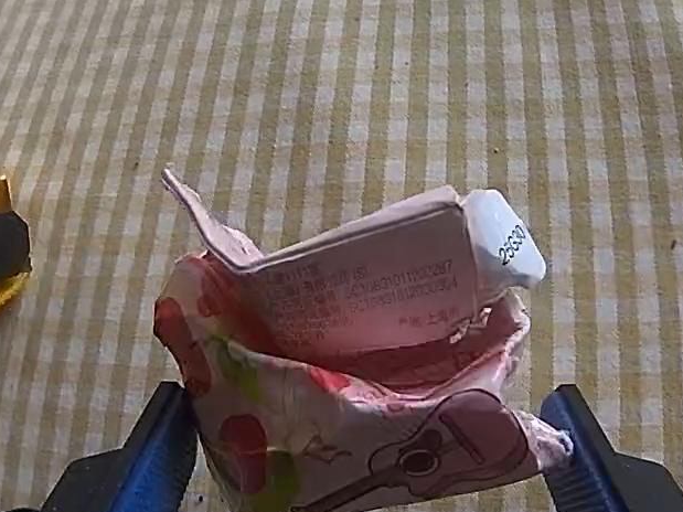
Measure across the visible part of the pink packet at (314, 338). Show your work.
Real size ≈ 5.7 cm
Edge pixels: (174, 356), (526, 313)
Apparent size = sqrt((526 - 174)^2 + (356 - 313)^2) = 355 px
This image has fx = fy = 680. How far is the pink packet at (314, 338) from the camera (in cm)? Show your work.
Distance = focal length * real size / apparent size = 680 * 5.7 / 355 = 10.9 cm
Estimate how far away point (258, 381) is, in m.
0.098
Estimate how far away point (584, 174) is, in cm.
16.5
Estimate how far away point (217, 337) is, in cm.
10.3
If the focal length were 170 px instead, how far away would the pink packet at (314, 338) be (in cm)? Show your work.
Distance = focal length * real size / apparent size = 170 * 5.7 / 355 = 2.7 cm
